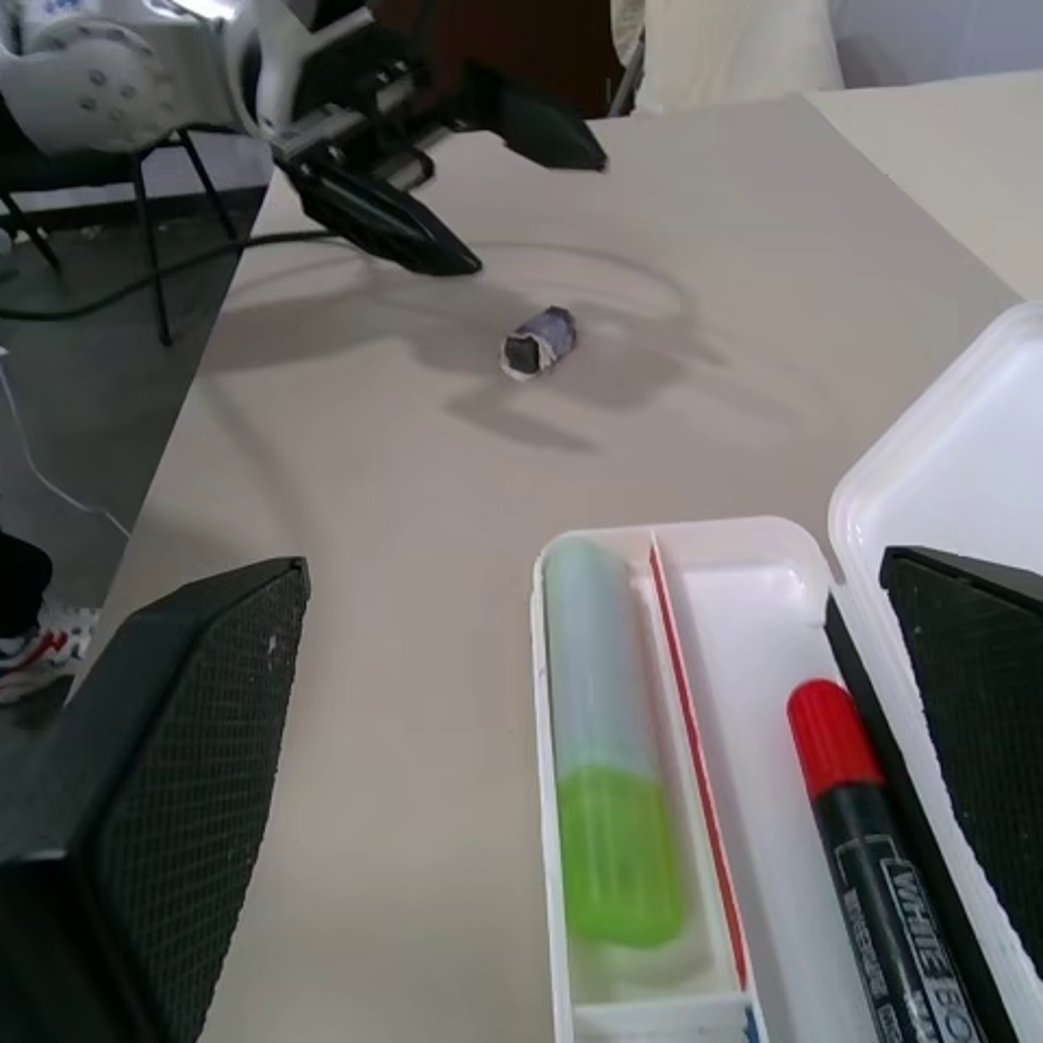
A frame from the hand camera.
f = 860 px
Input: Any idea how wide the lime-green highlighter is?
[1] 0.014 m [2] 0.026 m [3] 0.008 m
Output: 2
